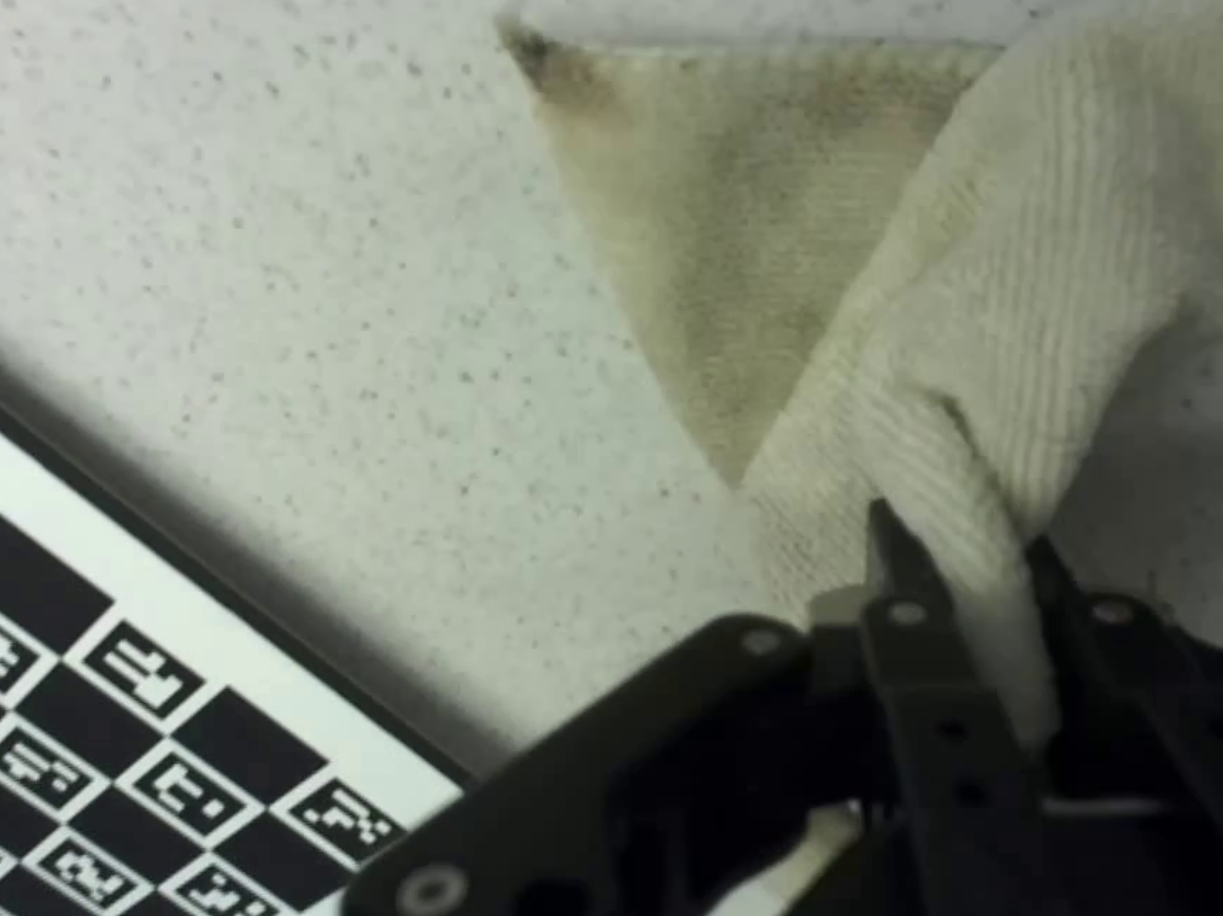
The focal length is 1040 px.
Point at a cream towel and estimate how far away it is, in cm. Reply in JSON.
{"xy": [1046, 247], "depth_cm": 15.0}
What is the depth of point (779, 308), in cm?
18.5
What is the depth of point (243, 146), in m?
0.186
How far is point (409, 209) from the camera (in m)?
0.188
